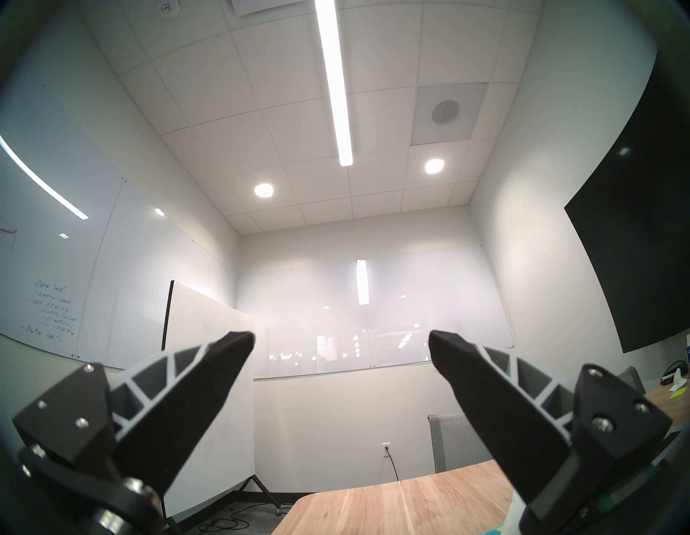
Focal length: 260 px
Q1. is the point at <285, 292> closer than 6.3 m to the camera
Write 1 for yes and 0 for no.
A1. 1

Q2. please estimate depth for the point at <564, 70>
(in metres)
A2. 1.29 m

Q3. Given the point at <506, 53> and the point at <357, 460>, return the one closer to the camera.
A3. the point at <506, 53>

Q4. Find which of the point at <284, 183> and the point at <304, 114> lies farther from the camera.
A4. the point at <284, 183>

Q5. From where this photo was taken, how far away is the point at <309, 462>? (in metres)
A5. 2.31 m

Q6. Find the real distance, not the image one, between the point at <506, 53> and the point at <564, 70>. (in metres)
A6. 0.50 m

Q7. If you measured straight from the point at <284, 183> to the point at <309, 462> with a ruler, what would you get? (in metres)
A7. 2.79 m

